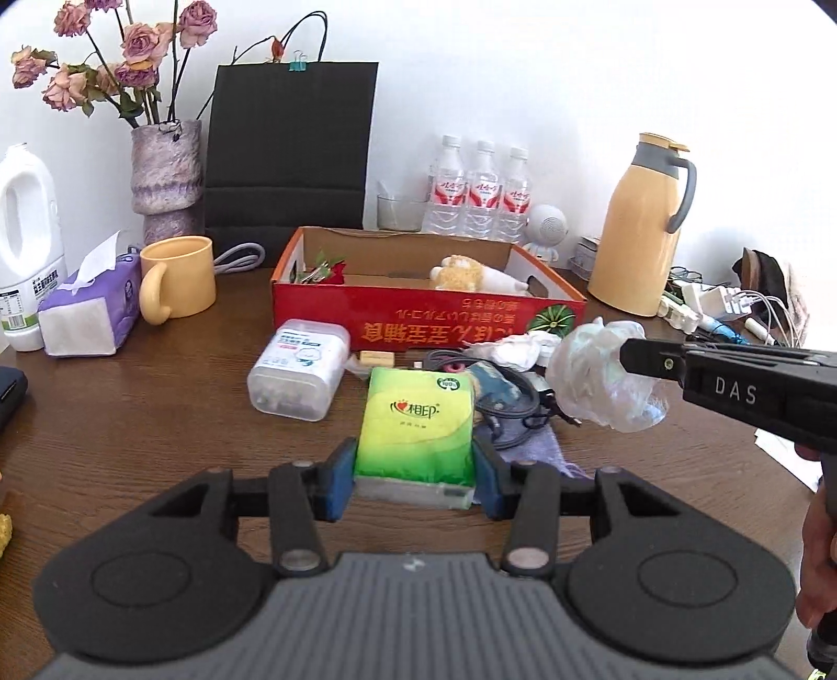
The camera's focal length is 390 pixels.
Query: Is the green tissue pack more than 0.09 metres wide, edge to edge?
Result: No
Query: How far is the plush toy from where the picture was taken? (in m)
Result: 0.484 metres
